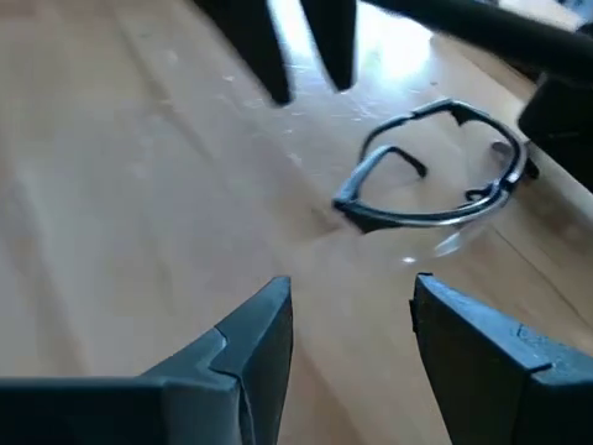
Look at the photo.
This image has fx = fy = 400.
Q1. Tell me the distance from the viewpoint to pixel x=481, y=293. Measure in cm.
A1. ~20.5cm.

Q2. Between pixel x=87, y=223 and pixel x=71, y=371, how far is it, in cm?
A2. ~6.6cm.

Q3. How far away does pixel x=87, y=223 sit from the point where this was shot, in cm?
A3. ~18.0cm.

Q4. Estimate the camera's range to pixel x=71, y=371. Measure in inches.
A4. ~5.5in.

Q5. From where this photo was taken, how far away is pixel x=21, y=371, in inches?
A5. ~5.4in.

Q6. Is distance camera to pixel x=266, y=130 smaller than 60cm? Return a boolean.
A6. True

